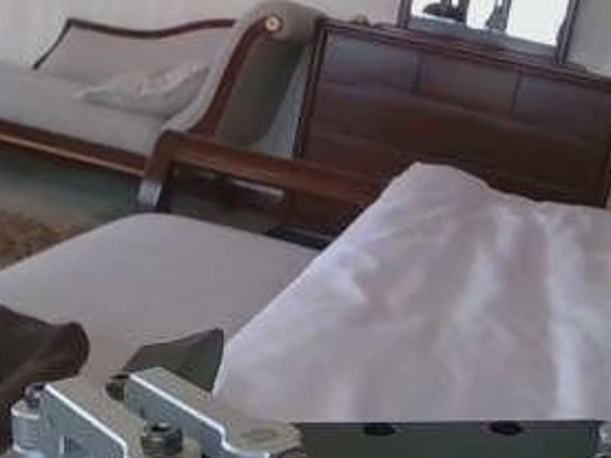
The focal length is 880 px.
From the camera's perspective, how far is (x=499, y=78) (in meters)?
2.97

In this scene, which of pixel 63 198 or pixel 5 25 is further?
pixel 5 25

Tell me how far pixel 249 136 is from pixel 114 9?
3.171ft

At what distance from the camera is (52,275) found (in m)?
1.27

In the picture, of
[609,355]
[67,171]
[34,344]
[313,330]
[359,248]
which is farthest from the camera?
[67,171]

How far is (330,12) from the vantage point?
351.2cm

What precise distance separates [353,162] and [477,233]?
1958mm

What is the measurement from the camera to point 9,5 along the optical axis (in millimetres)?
3810

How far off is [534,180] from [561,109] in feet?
0.86

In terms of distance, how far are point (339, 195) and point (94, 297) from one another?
2.010 ft

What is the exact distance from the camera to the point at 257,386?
1.838 ft

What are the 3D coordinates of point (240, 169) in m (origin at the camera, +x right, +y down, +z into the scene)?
(-0.125, -0.119, 1.719)

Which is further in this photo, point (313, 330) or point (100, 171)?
point (100, 171)

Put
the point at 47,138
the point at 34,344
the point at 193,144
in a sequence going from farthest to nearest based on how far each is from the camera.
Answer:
the point at 47,138
the point at 193,144
the point at 34,344

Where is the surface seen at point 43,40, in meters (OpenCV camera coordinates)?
(-1.128, -0.818, 3.808)

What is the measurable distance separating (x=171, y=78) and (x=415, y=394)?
2591 millimetres

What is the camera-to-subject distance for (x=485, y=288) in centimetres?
93.3

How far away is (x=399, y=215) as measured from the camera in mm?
1169

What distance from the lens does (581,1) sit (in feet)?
10.78

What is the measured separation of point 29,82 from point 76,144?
1.095 feet

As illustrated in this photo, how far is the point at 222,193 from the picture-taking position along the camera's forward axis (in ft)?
11.43

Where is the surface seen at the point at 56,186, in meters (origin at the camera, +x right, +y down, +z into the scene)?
(-0.920, -0.164, 3.329)
